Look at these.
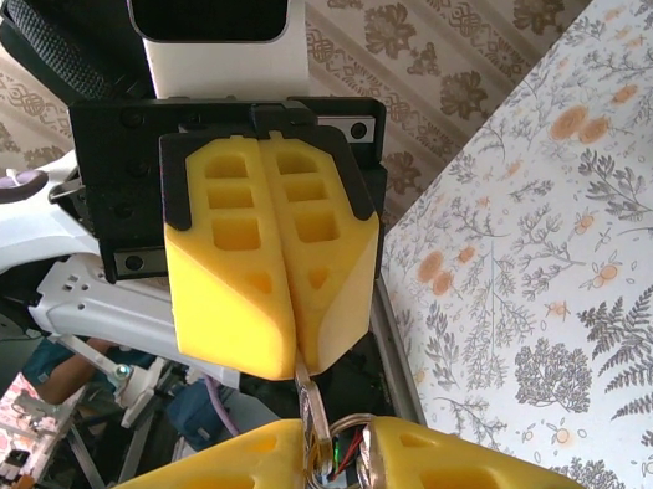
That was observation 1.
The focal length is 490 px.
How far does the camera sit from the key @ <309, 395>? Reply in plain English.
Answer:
The key @ <309, 395> is at a depth of 9.4 centimeters.
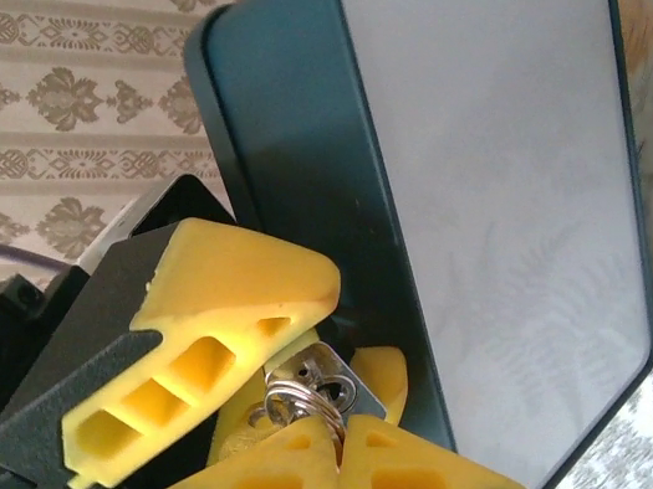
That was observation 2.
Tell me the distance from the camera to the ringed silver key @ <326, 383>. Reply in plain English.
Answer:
The ringed silver key @ <326, 383> has a depth from the camera of 9.7 centimeters.
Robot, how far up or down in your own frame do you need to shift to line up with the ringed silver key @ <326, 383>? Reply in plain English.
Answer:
In the gripper's frame, the ringed silver key @ <326, 383> sits relative to its pointing line, up or down, at 0.7 centimeters up.
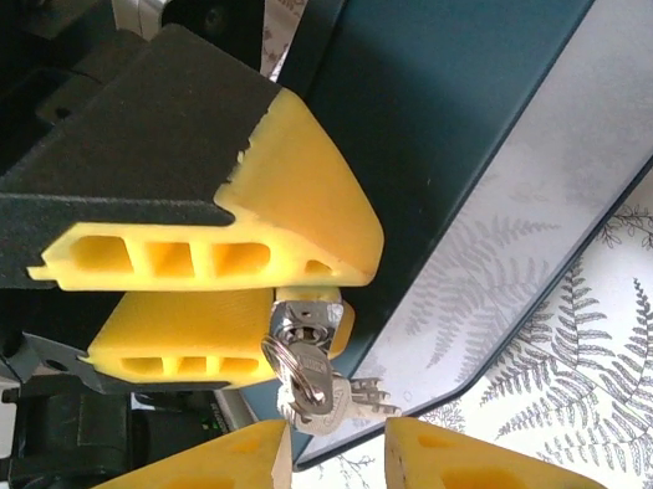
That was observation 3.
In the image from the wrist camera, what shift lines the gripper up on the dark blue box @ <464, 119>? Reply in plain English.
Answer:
The lateral and vertical move bringing the gripper in line with the dark blue box @ <464, 119> is 2.9 centimeters right and 5.3 centimeters up.
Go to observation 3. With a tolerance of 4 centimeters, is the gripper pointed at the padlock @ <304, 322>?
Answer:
yes
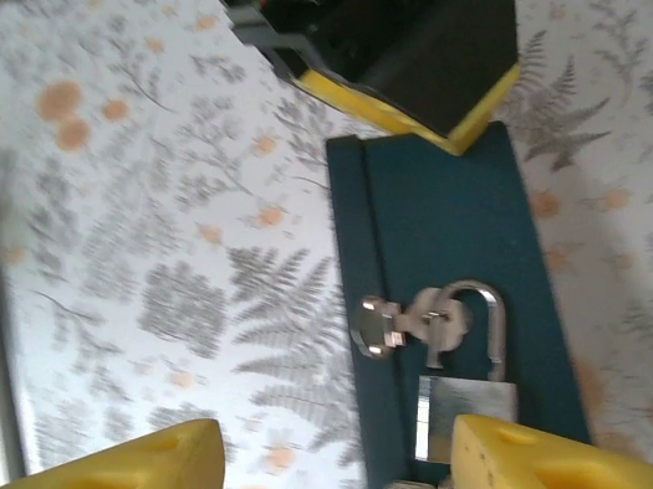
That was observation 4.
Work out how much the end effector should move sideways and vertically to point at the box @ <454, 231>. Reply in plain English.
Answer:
The planar move that aligns the end effector with the box @ <454, 231> is 4.6 centimeters right and 0.3 centimeters up.
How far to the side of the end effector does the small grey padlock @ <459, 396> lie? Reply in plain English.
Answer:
In the left-right direction, the small grey padlock @ <459, 396> is displaced from the claw by 4.0 centimeters right.
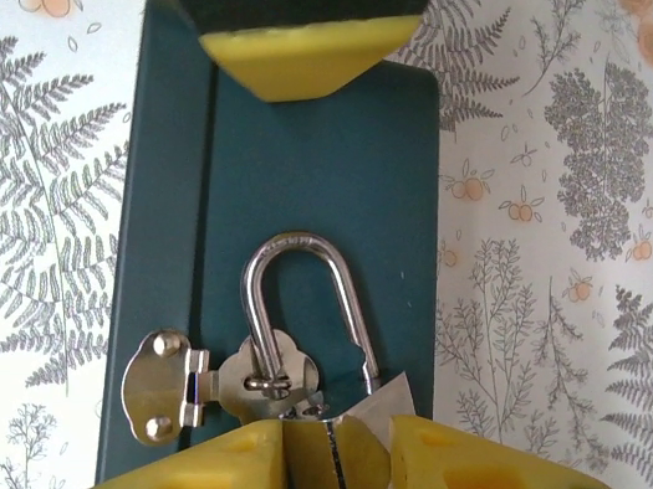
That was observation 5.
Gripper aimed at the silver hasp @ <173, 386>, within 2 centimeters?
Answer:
no
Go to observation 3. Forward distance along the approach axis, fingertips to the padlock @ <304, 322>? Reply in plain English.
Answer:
Counting only the direction the gripper points, the padlock @ <304, 322> is ahead of the jaw tips by 1.7 centimeters.
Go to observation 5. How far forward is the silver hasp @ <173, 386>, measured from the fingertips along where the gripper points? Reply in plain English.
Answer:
Measured along the approach axis, the fingertips are short of the silver hasp @ <173, 386> by 0.8 centimeters.
